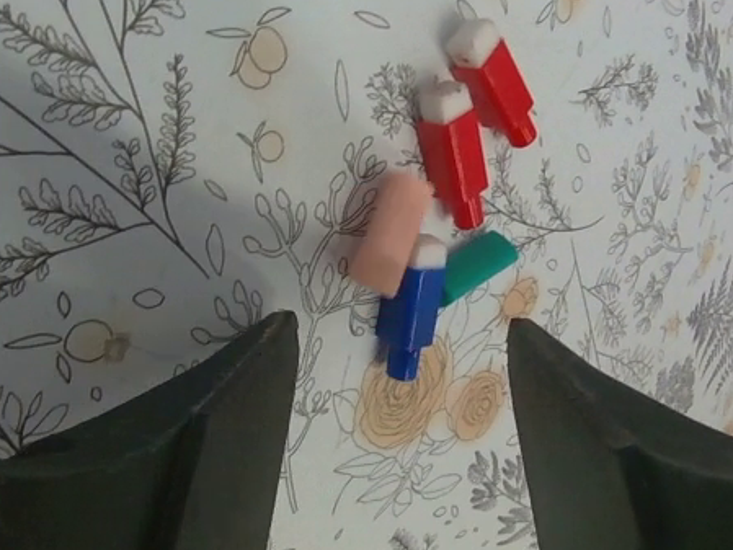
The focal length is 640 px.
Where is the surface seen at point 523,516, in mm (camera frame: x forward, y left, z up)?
(270, -66, -102)

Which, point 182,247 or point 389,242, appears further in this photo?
point 389,242

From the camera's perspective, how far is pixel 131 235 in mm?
129

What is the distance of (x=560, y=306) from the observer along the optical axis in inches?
9.53

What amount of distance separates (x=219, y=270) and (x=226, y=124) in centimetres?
3.2

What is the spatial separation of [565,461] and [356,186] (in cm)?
8.8

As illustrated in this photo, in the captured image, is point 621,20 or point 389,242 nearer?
point 389,242

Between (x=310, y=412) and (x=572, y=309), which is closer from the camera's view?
(x=310, y=412)

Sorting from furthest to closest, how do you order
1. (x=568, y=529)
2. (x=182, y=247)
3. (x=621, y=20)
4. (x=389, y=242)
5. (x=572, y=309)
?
(x=572, y=309)
(x=621, y=20)
(x=389, y=242)
(x=182, y=247)
(x=568, y=529)

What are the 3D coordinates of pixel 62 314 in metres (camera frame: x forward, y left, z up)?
(0.124, 0.057, -0.007)

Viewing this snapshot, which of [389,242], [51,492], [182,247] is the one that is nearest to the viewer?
[51,492]

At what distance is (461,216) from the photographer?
0.18m

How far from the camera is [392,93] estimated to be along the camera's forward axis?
160mm

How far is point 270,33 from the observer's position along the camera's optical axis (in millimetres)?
135

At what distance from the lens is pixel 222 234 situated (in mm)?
141

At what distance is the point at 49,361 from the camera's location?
4.93 inches

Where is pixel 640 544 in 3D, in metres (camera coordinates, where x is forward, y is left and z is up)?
(0.066, -0.029, -0.028)

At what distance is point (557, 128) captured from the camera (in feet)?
0.69

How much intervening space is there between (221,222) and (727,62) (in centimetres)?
25.9

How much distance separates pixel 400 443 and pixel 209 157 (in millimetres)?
111

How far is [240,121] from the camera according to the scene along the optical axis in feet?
0.45

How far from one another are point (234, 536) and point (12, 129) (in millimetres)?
76

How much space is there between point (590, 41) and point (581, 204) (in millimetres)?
58
